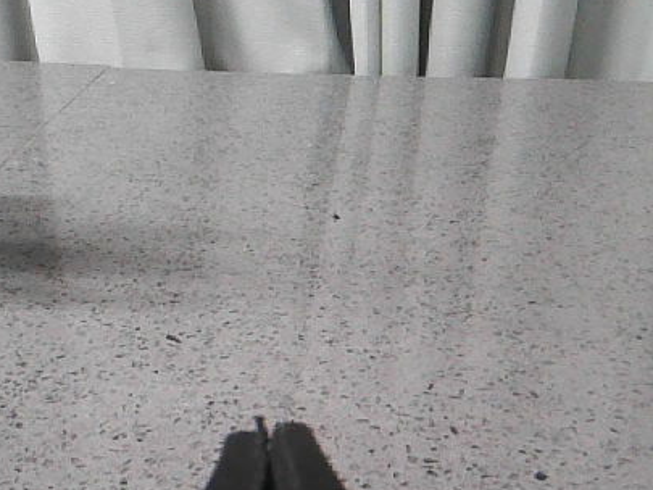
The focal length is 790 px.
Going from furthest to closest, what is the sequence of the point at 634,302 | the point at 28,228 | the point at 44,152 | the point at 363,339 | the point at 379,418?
the point at 44,152 > the point at 28,228 > the point at 634,302 > the point at 363,339 > the point at 379,418

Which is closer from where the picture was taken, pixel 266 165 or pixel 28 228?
pixel 28 228

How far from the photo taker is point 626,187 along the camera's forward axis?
1.360 ft

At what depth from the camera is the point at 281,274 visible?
1.044ft

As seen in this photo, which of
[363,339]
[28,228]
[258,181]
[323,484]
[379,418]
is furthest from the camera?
[258,181]

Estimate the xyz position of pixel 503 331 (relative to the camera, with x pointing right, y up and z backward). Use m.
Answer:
(0.063, -0.031, -0.286)

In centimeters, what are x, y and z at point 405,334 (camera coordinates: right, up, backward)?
(2.8, -3.2, -28.2)

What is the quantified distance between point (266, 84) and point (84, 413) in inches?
14.58

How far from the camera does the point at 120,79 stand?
1.851 ft

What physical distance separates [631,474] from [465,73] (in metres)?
0.455

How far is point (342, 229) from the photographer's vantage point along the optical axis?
14.09 inches

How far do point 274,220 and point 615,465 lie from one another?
0.616ft

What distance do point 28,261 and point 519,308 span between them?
0.197 meters

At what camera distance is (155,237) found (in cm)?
34.4

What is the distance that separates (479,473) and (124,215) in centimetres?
21.3

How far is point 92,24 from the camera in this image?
0.589 m

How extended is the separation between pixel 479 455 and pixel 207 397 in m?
0.084

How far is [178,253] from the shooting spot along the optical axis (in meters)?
0.331

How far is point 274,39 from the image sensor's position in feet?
2.076

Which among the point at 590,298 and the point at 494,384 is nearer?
the point at 494,384

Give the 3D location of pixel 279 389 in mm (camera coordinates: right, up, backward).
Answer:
(-15, -46, -250)

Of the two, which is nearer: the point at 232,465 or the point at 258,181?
the point at 232,465

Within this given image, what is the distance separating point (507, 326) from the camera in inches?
11.41
